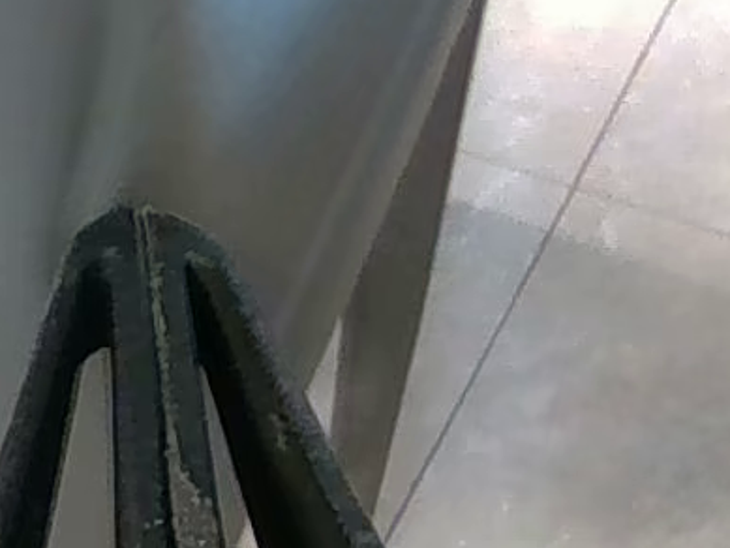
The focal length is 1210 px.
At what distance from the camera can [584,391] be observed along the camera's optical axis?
1043mm

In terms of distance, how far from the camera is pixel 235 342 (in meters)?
0.11

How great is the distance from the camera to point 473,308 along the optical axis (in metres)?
1.09

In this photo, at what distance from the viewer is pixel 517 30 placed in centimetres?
139.7

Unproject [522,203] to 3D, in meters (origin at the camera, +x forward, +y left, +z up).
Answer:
(1.195, -0.136, 0.065)

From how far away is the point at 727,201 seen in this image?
122.9 centimetres

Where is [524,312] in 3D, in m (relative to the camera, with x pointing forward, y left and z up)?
(1.096, -0.127, -0.033)

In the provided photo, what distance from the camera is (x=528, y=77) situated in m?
1.34

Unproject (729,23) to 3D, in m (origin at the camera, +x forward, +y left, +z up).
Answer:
(1.447, -0.374, 0.269)

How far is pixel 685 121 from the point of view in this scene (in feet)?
4.30

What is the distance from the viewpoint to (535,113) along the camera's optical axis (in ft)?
4.25

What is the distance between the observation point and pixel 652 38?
1410 millimetres
